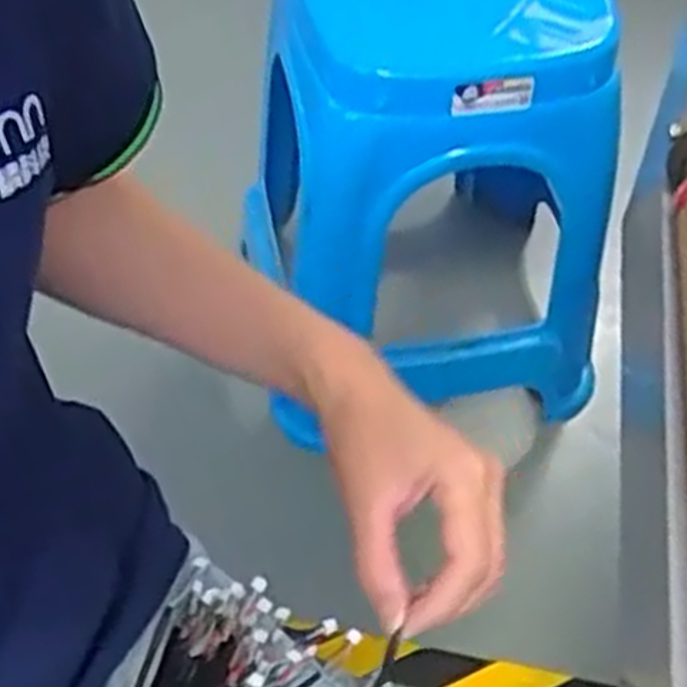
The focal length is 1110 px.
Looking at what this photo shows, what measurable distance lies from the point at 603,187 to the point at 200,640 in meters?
0.706

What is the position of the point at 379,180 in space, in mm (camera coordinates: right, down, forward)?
(32, -142, 987)

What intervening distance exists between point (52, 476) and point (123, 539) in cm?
4.4

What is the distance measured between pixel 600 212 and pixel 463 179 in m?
0.368

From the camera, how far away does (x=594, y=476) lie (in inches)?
48.10

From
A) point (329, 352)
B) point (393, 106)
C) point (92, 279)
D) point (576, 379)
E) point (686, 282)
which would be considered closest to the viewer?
point (329, 352)

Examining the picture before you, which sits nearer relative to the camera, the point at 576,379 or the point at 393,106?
the point at 393,106

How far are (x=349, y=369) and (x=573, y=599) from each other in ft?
2.288

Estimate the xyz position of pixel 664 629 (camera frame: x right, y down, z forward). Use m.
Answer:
(0.155, 0.138, 0.520)

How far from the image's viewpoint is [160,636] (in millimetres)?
478

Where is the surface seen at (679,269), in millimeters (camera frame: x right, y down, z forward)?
(190, -42, 625)

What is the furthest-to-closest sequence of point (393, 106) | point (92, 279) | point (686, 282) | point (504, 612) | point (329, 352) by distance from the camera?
point (504, 612)
point (393, 106)
point (686, 282)
point (92, 279)
point (329, 352)

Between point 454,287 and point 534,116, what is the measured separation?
0.460 m

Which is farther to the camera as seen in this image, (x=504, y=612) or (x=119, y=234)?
(x=504, y=612)

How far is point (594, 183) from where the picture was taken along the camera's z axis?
3.462ft

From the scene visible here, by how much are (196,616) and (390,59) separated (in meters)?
0.602

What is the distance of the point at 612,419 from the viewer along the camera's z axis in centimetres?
123.5

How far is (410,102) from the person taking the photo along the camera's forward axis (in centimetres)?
93.9

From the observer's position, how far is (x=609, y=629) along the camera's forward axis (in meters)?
1.030

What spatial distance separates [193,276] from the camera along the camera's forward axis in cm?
49.0

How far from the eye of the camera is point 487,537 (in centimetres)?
40.8

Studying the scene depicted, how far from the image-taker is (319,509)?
120.6 centimetres

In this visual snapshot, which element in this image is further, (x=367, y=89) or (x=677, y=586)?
(x=367, y=89)
